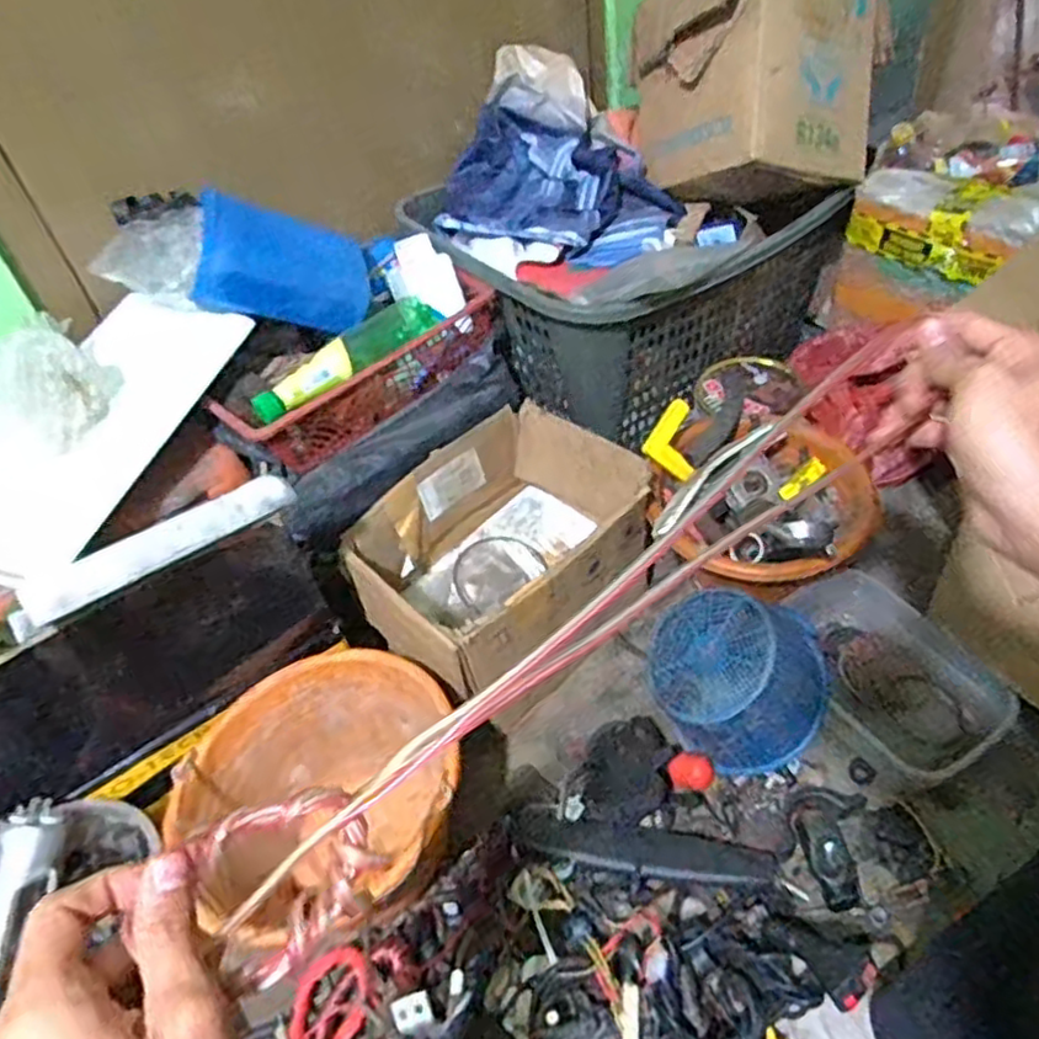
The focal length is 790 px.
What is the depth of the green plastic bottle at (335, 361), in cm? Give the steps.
Endpoints: (253, 413), (429, 306)
True size ≈ 23.0 cm
Size in pixels = √((429 - 253)² + (413 - 306)²) = 206 px
Distance from the camera = focal length × true size / size in pixels = 790 × 23.0 / 206 = 88.2 cm
